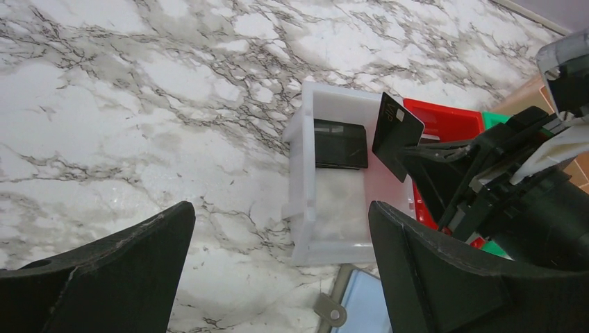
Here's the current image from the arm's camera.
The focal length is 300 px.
Q: What depth would a depth sensor at the camera report for the white bin seen at (332, 194), in millimeters? Number only.
A: 366
Q: On which side, left or right, of the fingers is the black VIP card seen at (399, 126)?
A: right
Q: Must the end effector translate rightward to align with the white bin seen at (332, 194)?
A: Yes.
Q: If we only count the gripper's forward direction, how far is the black VIP card seen at (399, 126) from the fingertips, in millimeters? Number only.
A: 124
